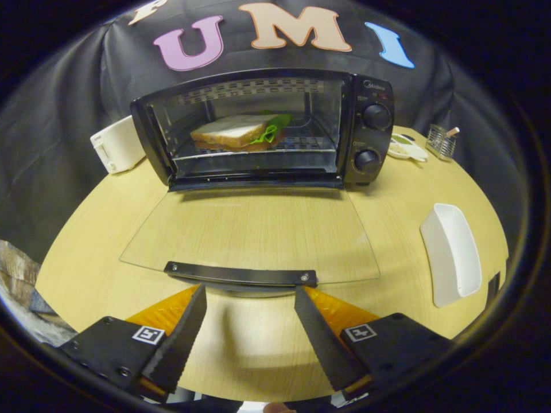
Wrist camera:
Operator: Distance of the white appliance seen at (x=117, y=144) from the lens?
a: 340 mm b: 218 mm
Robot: a
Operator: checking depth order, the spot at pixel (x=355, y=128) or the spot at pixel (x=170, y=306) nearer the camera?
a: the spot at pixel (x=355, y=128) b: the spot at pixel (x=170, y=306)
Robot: b
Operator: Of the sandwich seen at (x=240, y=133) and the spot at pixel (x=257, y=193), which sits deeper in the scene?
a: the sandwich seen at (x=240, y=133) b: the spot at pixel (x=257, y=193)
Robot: b
